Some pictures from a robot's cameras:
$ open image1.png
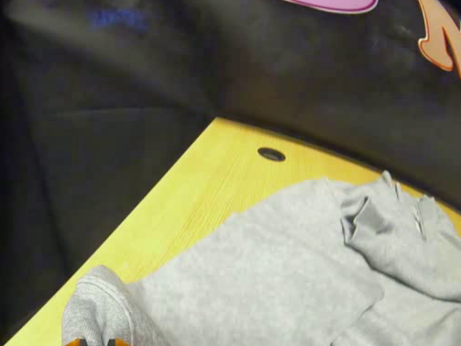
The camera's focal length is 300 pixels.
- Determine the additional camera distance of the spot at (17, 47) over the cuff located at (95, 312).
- 0.297 metres
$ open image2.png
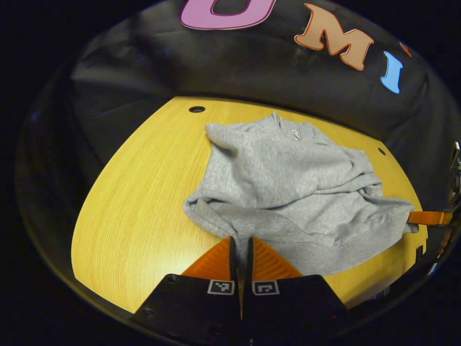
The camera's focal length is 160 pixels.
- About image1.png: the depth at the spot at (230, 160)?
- 0.498 metres
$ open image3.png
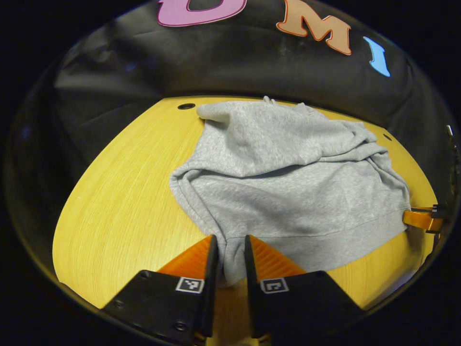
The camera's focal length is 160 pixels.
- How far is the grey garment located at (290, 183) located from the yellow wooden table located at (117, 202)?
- 0.248 metres
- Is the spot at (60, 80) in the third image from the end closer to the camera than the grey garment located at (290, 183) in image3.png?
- No
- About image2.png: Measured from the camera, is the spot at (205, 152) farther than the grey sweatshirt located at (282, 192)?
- Yes
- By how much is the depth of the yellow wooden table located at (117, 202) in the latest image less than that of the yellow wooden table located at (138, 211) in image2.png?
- 0.040 metres
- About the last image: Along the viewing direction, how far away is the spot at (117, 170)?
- 0.221 metres
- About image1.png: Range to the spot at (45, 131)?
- 0.556 metres
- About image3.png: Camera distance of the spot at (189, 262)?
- 0.091 metres
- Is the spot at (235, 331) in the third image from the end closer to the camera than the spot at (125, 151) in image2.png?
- Yes
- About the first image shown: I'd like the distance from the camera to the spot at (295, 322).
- 0.225 metres
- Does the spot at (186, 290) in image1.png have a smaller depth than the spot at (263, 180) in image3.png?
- No
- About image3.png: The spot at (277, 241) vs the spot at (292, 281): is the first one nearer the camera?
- No
